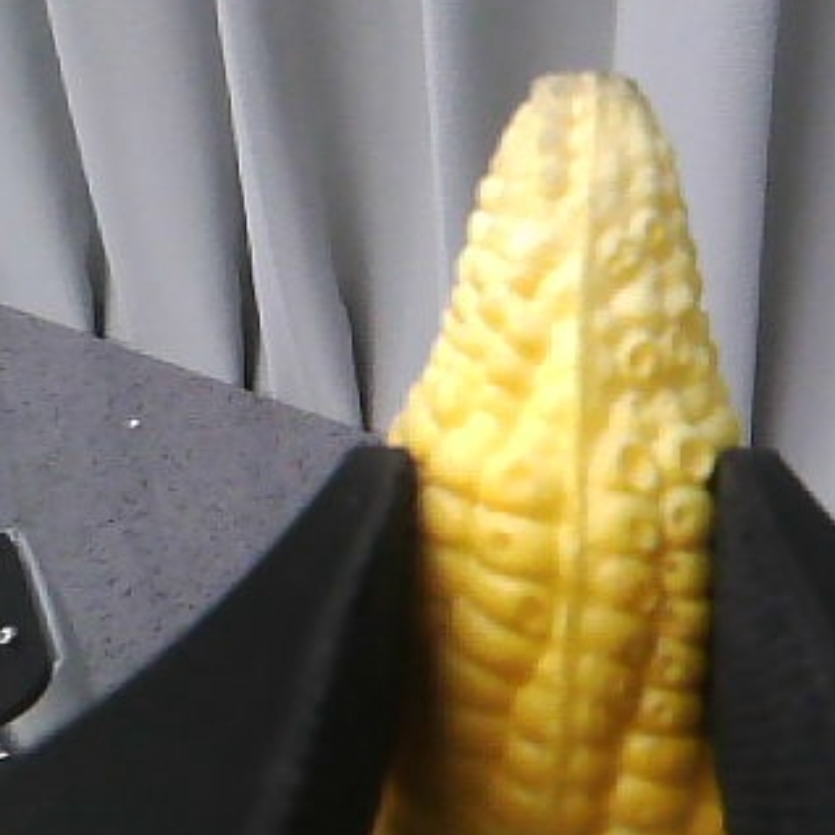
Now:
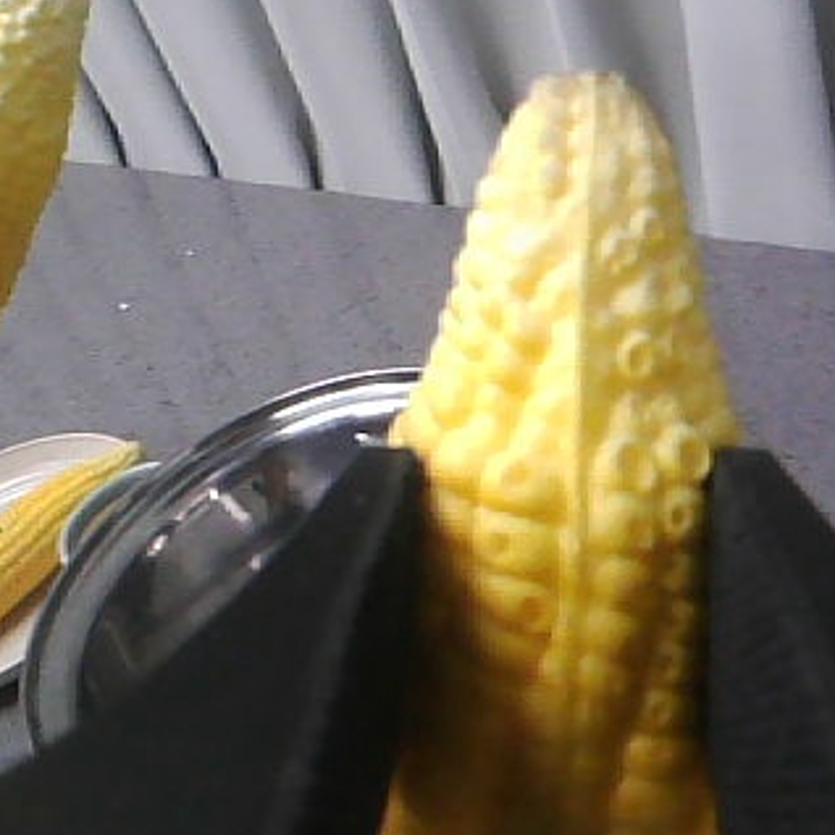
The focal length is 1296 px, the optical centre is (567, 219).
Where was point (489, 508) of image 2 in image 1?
moved
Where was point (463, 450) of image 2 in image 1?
moved
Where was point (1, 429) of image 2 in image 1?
out of view
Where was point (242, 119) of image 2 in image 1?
[19, 236]
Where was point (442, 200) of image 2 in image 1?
[252, 386]
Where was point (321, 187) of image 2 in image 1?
[105, 337]
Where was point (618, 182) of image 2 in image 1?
moved
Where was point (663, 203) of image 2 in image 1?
moved
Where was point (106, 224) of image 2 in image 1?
out of view
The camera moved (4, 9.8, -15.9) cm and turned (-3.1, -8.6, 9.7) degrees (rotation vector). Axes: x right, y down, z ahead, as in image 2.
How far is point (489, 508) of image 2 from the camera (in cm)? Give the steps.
Match in image 1: it moved, so can't triangulate
Depth ~ 10.6 cm
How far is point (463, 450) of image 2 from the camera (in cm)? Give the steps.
Match in image 1: it moved, so can't triangulate
Depth ~ 10.9 cm
